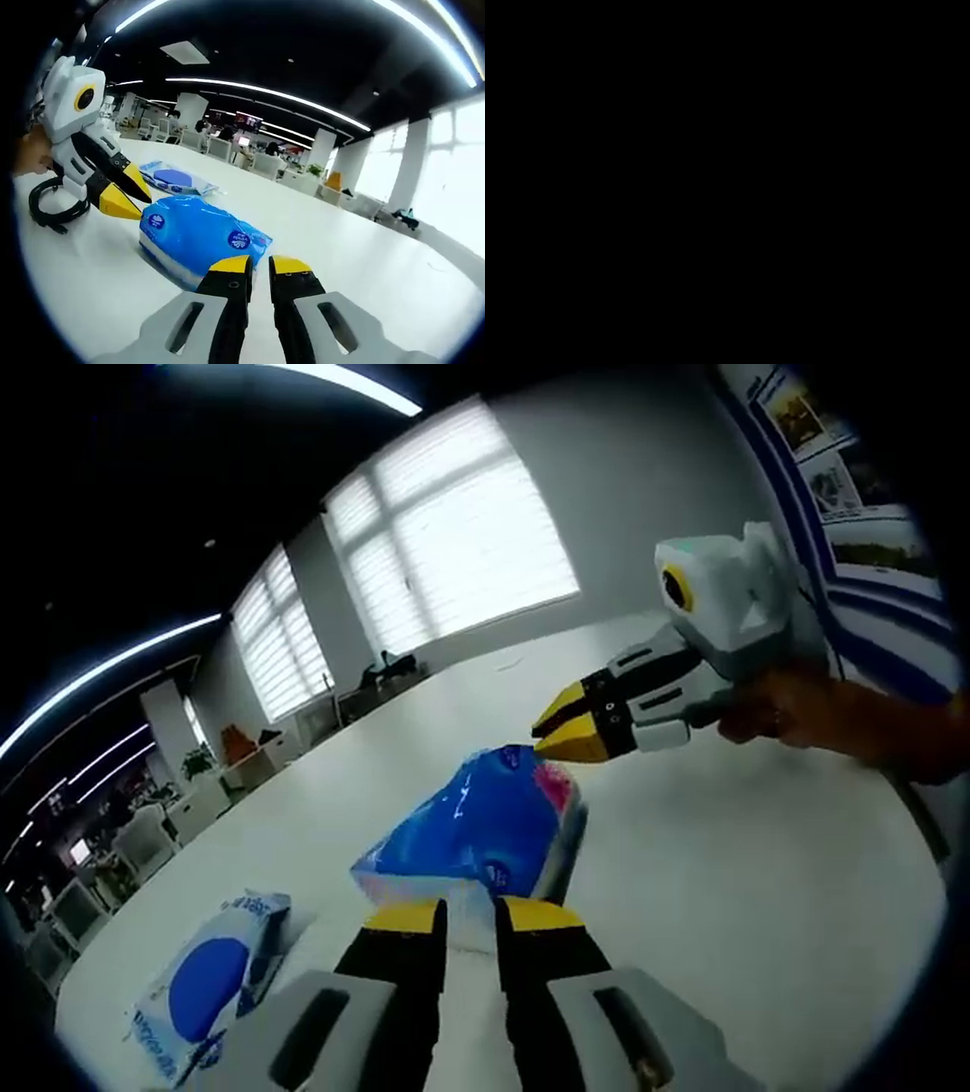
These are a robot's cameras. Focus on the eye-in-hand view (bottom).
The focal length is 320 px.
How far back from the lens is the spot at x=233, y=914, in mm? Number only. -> 201
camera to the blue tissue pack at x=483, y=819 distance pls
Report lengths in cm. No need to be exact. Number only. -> 16
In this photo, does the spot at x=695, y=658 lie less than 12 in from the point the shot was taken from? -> Yes.
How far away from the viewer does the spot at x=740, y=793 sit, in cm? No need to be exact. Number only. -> 16
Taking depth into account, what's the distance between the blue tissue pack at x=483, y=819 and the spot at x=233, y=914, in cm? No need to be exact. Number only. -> 26
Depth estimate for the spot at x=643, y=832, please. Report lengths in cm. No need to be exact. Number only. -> 18
